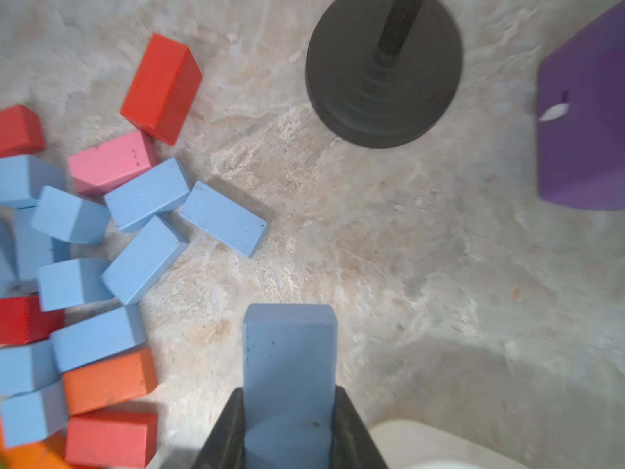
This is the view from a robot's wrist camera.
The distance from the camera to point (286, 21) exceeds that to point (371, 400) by 1.2 inches.
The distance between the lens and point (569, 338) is 8.2 inches.
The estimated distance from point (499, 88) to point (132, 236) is 12.3 inches.
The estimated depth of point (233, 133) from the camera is 8.4 inches.
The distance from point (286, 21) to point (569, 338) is 12.4 inches.
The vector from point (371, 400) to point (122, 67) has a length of 12.8 inches.
